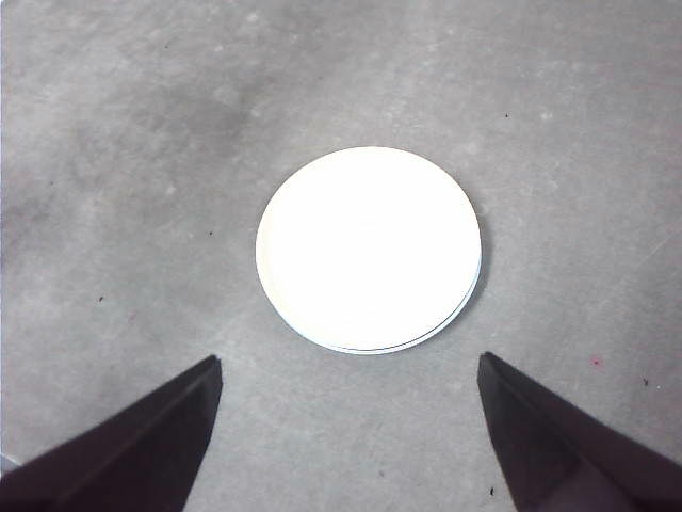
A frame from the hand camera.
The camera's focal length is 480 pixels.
> Before I do anything, I need to know how wide the white plate is. Reply in plain English.
I'd estimate 21.4 cm.
